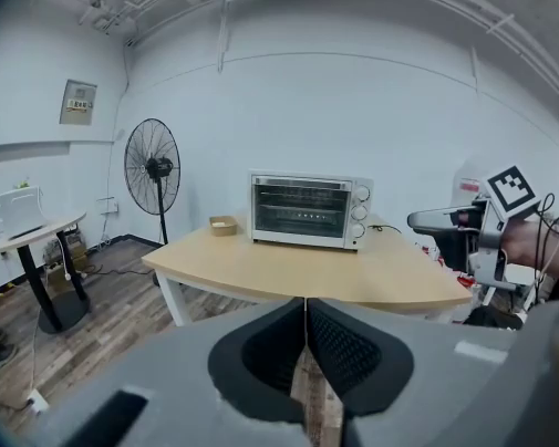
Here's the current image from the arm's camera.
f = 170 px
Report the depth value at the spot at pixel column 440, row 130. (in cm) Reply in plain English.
The spot at pixel column 440, row 130 sits about 94.5 centimetres away.
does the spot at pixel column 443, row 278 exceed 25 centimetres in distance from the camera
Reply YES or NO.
YES
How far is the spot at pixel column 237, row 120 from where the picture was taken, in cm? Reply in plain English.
Around 138.0 centimetres.
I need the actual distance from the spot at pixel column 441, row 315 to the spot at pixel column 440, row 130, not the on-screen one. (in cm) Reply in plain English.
About 158.5 centimetres apart.
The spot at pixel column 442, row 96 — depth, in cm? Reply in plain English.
The spot at pixel column 442, row 96 sits about 84.6 centimetres away.
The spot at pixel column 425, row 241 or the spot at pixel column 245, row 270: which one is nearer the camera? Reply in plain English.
That's the spot at pixel column 245, row 270.
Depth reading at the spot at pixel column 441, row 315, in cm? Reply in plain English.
Close to 31.6 centimetres.
